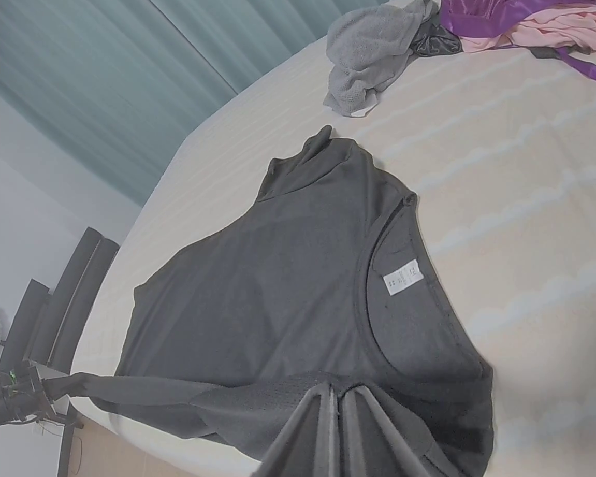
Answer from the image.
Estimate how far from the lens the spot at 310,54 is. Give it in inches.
36.3 inches
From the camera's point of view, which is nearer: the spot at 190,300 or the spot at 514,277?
the spot at 514,277
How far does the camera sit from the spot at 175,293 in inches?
17.9 inches
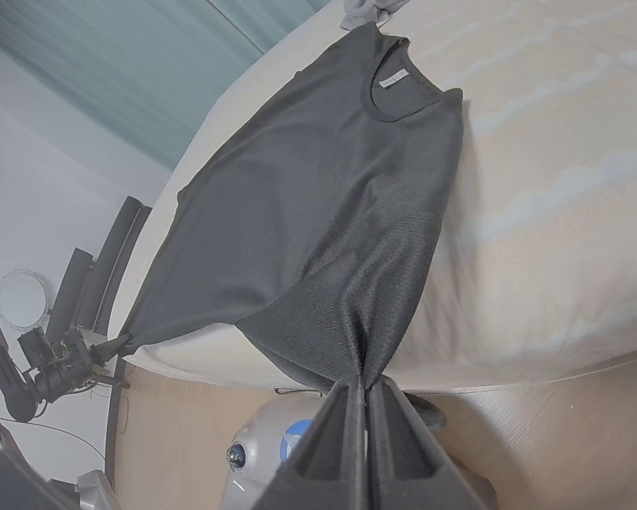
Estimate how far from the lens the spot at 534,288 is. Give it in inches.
3.8 inches
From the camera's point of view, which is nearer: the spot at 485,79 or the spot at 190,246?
the spot at 485,79
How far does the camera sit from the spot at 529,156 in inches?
4.4 inches
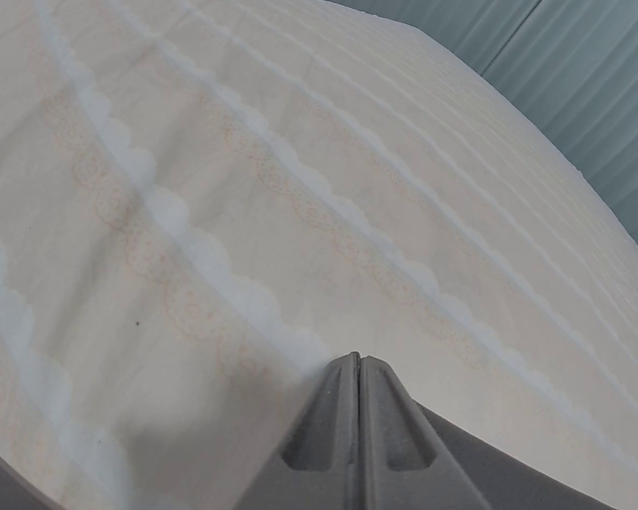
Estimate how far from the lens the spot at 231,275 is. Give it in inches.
4.5 inches
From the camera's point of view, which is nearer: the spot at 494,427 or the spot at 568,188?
the spot at 494,427
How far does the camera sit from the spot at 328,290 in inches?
5.1 inches
